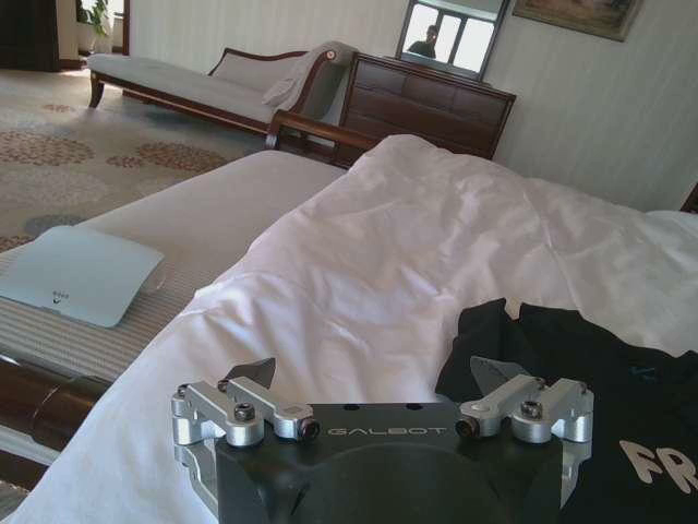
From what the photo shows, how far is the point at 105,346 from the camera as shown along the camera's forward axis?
59.4 centimetres

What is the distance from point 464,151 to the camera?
3096 millimetres

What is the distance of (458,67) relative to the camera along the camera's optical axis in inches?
129.85

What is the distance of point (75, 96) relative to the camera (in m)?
3.48

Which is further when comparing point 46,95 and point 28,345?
point 46,95

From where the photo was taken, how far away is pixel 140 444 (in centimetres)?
27.7

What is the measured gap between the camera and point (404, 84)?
3.01 metres

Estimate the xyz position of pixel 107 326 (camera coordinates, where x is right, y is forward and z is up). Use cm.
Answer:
(-35.2, 61.8, -8.5)

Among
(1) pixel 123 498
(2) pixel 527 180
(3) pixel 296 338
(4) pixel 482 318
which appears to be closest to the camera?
(1) pixel 123 498

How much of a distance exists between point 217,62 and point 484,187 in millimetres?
3314

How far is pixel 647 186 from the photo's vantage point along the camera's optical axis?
11.049ft

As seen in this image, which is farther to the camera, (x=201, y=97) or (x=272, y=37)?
(x=272, y=37)

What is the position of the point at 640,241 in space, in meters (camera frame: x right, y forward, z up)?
(0.780, 1.150, 0.071)

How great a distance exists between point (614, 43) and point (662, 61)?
35.9 cm

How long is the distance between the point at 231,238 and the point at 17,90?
11.232 ft

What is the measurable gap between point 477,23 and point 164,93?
237.0 cm

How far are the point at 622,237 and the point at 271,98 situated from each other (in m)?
2.60

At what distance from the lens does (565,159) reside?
342.2 cm

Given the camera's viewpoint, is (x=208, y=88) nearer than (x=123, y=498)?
No

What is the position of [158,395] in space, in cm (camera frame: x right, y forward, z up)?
(-14.0, 31.2, -9.3)

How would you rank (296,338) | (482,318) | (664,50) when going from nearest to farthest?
(296,338), (482,318), (664,50)

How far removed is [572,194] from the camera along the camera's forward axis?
4.806 ft

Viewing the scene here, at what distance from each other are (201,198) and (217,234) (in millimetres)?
213
